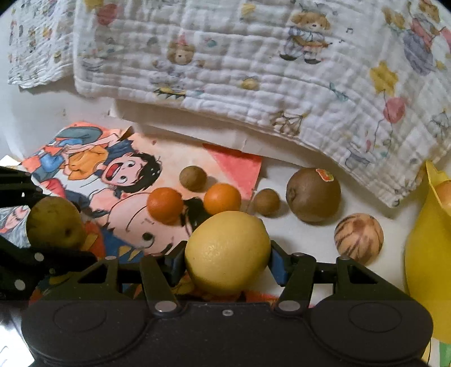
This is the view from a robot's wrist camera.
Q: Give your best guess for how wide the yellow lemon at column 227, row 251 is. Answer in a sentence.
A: From the image, the width of the yellow lemon at column 227, row 251 is estimated at 5.5 cm.
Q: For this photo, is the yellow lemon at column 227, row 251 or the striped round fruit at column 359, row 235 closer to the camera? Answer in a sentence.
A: From the camera's viewpoint, the closer of the yellow lemon at column 227, row 251 and the striped round fruit at column 359, row 235 is the yellow lemon.
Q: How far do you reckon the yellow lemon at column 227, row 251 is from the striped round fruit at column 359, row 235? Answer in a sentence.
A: Measured in 3D, the distance from the yellow lemon at column 227, row 251 to the striped round fruit at column 359, row 235 is 12.5 cm.
